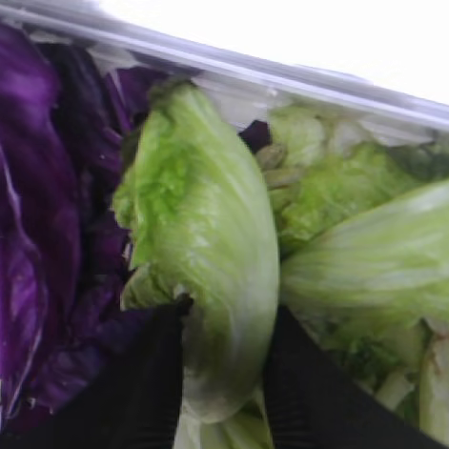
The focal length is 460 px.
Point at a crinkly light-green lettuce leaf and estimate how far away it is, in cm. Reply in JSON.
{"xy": [202, 238], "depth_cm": 10.3}
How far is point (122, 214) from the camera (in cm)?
11.2
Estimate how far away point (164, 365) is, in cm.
9.2
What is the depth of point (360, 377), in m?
0.12
